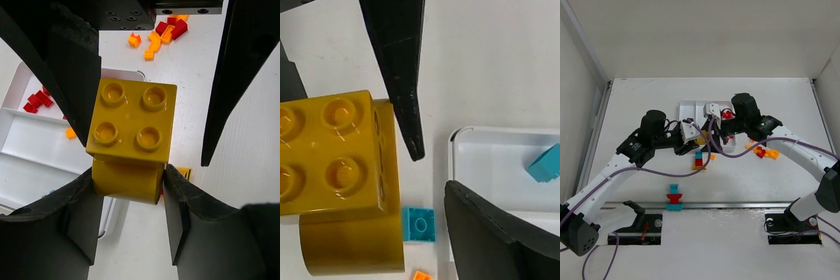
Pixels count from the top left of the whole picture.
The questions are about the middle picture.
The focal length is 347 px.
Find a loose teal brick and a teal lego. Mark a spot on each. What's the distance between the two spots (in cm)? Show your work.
Loose teal brick: pixel (417, 223), depth ~ 32.8 cm
Teal lego: pixel (549, 163), depth ~ 33.9 cm
Gap in the image plane ~ 14.3 cm
Depth gap = 33.9 - 32.8 = 1.1 cm
Total distance = sqrt(gap in the image plane**2 + depth gap**2) = sqrt(14.3**2 + 1.1**2) = 14.3 cm
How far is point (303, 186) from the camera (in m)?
0.090
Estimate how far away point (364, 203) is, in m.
0.086
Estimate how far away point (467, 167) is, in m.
0.371
